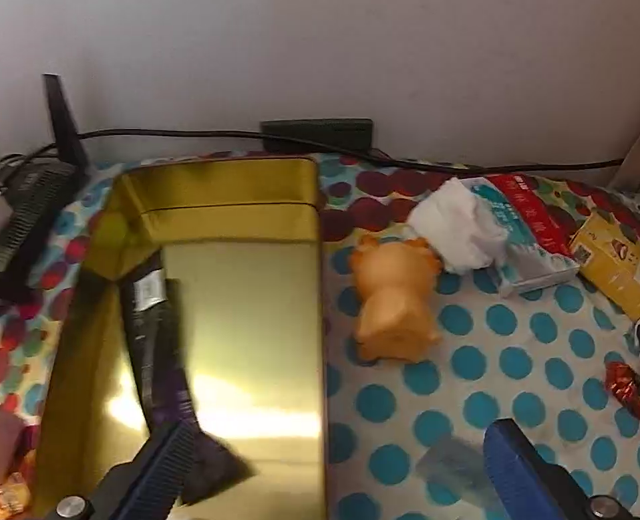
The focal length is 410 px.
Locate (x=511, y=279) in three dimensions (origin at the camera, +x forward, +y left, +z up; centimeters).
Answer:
(27.2, -13.7, -1.3)

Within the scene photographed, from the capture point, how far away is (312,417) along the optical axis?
0.787 feet

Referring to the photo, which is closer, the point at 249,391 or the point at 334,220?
the point at 249,391

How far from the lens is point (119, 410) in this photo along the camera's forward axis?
0.827ft

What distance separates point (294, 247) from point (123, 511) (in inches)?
10.44

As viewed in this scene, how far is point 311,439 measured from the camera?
232 mm

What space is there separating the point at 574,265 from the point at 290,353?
22.1 cm

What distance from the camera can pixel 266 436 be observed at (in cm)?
23.6

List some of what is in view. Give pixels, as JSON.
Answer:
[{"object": "spotty tabletop", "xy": [504, 331]}, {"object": "orange toy", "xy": [394, 299]}]

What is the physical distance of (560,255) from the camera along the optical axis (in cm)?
27.7

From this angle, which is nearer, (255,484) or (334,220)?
(255,484)

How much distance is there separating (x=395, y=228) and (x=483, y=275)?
0.270 ft

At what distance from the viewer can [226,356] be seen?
273 millimetres

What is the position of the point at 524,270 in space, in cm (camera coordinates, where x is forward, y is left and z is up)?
(27.4, -14.9, -0.6)

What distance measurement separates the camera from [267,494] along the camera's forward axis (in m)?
0.213

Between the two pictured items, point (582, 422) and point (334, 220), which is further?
point (334, 220)

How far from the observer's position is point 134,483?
7.3 centimetres
